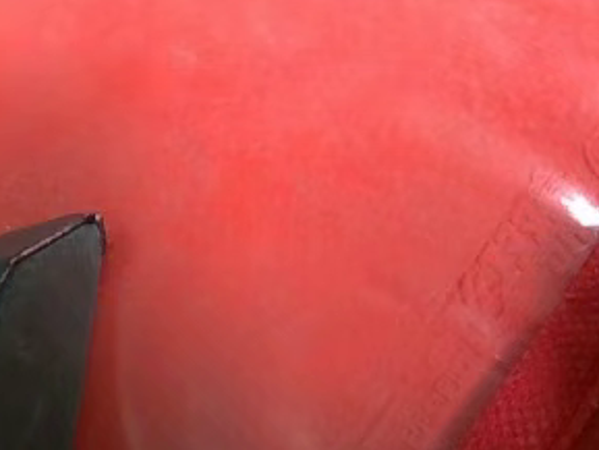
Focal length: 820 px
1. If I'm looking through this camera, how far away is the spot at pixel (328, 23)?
Approximately 12.6 cm.
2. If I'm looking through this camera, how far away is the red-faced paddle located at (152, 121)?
Approximately 11.8 cm.
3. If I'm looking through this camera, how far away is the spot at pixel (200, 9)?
Approximately 12.7 cm.
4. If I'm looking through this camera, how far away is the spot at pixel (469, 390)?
Approximately 10.7 cm.
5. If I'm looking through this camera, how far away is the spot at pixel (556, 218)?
Approximately 11.1 cm.
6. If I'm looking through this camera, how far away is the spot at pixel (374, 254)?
Approximately 11.0 cm.
